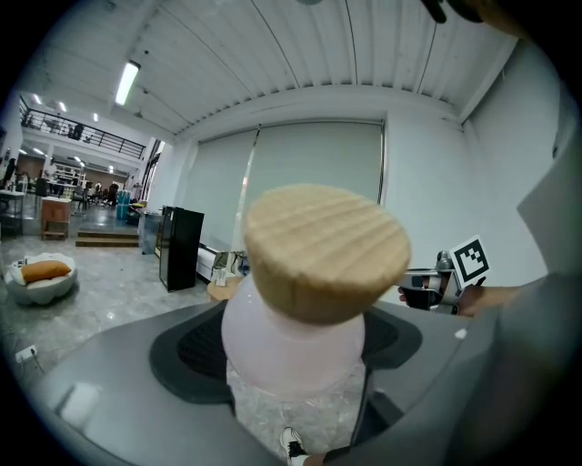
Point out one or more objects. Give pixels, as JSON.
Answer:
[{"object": "wooden lid", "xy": [326, 250]}]

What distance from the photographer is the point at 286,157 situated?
1.66 meters

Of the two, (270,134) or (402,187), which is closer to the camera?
(402,187)

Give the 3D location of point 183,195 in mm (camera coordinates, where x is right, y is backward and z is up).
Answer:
(-2414, -2582, 822)

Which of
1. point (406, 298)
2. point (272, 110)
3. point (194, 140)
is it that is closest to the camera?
point (406, 298)

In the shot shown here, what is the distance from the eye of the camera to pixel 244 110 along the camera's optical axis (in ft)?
5.55

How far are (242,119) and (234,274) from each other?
235.6 cm

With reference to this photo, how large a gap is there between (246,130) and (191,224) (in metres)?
1.78

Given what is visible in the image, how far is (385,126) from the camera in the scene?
1.18 meters

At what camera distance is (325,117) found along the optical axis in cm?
147.4

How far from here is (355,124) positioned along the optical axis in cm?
133.3

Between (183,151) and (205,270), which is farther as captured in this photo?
(183,151)

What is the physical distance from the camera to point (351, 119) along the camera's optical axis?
1.34 metres

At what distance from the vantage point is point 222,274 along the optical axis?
1141 mm

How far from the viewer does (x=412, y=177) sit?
0.95 m

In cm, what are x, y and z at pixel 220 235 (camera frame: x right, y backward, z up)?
(-112.6, -207.0, -5.8)

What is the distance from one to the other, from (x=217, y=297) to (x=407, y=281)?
3.881 feet

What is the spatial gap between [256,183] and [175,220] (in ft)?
3.72
